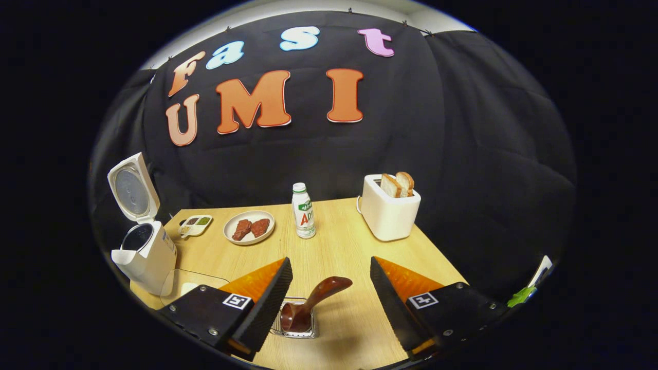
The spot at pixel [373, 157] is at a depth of 0.781 m.
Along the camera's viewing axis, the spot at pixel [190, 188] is 0.737 m out.
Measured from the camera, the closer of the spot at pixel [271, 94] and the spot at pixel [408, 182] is the spot at pixel [408, 182].
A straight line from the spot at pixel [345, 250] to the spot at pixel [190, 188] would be 0.966 m long.
